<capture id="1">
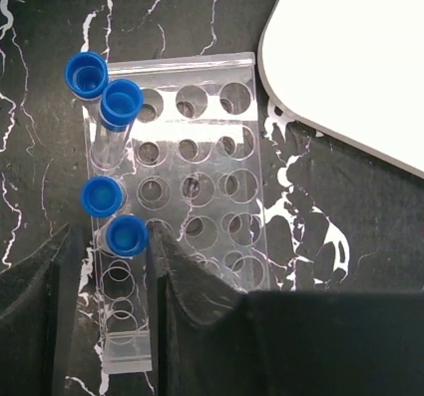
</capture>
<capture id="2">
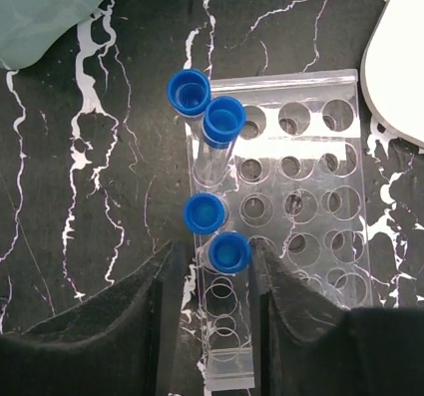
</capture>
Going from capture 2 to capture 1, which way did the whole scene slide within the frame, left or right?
left
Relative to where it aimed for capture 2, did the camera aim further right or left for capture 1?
right
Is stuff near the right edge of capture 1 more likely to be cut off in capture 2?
yes
